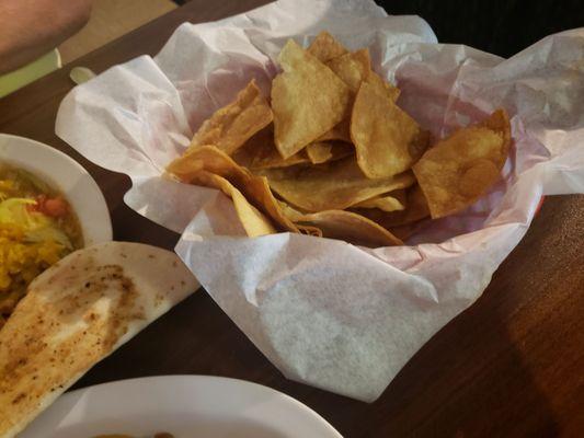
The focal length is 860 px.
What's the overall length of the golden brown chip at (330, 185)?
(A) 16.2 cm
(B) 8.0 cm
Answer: (B)
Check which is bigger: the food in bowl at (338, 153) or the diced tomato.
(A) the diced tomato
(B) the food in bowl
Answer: (B)
